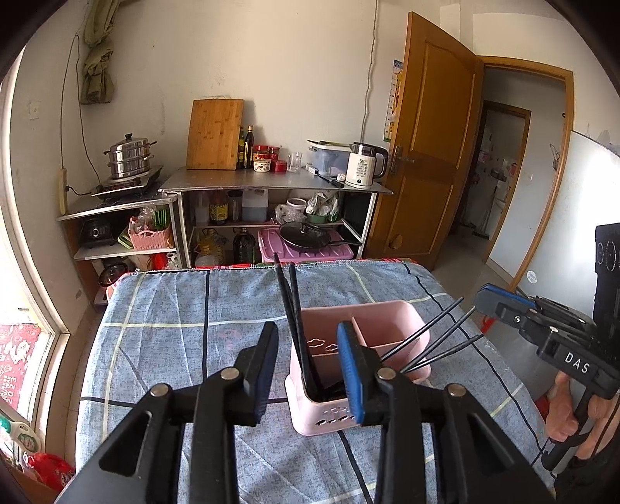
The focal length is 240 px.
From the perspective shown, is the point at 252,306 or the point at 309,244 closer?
the point at 252,306

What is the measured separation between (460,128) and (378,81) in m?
0.65

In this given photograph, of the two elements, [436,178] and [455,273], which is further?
[455,273]

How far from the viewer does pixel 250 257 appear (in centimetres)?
153.6

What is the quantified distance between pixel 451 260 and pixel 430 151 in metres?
1.42

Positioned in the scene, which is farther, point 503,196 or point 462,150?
point 503,196

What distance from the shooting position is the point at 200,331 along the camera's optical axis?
354 millimetres

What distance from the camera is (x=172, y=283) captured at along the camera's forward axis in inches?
16.87

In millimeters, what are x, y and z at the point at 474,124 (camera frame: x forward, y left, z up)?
(1183, -1228, 1039)

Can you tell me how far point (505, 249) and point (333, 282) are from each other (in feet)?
8.93

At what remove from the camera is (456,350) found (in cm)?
37.1

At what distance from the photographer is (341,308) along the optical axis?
0.25 m

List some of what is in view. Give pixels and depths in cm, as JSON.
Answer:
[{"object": "kettle", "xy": [364, 165], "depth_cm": 110.3}, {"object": "pink two-compartment holder", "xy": [388, 310], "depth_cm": 27.1}, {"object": "wooden door", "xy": [434, 147], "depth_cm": 123.7}, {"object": "blue checked cloth", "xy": [174, 310], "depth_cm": 37.9}, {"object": "steel rack", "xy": [271, 182], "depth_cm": 109.1}]

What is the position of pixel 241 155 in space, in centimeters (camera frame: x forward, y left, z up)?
(126.3, 38.2, 65.4)

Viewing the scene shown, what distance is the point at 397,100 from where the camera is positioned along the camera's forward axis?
3.542 feet

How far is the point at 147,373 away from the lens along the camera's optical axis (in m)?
0.27

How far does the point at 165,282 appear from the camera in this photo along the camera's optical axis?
16.79 inches

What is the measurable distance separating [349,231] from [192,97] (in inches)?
51.86
